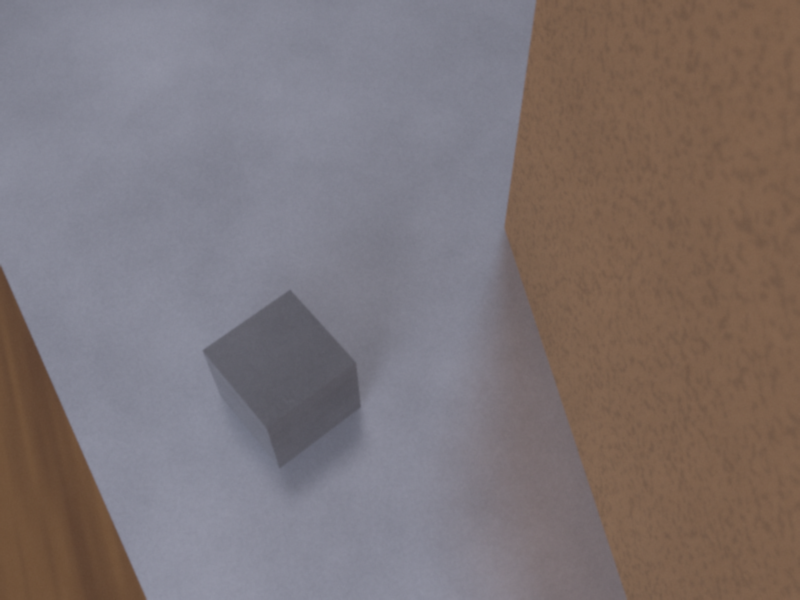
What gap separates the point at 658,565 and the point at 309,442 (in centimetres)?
8.6

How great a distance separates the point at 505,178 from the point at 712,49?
15.1cm

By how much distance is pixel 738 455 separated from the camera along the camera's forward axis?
146 mm

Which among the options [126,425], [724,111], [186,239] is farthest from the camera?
[186,239]

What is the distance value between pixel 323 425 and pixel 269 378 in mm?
22

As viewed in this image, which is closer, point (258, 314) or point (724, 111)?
point (724, 111)

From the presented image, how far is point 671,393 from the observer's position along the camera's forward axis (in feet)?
0.55

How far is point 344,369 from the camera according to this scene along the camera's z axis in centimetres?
22.3

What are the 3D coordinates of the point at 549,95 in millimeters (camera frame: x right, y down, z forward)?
(30, -41, 204)

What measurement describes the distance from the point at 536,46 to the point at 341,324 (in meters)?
0.09

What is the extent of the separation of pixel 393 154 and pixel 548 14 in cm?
9.5

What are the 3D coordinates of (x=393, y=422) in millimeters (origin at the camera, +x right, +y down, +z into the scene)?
(-2, 30, 243)

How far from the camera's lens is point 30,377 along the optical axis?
25.1cm

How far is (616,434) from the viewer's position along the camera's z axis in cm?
20.5

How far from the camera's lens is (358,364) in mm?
251

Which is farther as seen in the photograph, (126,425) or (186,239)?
(186,239)

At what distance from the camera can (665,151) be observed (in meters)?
0.15

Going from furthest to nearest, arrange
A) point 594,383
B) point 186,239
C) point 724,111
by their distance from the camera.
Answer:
point 186,239 > point 594,383 > point 724,111

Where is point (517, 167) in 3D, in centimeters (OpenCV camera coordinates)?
(2.8, -3.2, 24.3)

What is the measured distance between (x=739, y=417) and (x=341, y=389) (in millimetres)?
106

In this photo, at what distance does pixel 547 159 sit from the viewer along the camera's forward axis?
215mm

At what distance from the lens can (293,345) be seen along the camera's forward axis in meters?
0.23

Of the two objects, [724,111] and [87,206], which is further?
[87,206]
